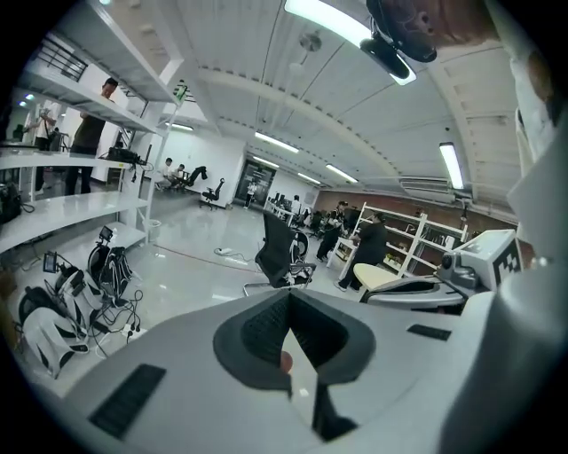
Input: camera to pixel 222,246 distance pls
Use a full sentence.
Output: The depth of pixel 222,246 is 7.3 ft.
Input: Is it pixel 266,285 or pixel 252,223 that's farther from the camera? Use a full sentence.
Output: Seen from the camera, of pixel 266,285 and pixel 252,223 the further one is pixel 252,223.
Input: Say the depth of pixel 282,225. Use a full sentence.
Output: In this image, the depth of pixel 282,225 is roughly 3.4 ft.
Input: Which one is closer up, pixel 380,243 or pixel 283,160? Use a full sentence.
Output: Between pixel 380,243 and pixel 283,160, the one that comes first in depth is pixel 380,243.
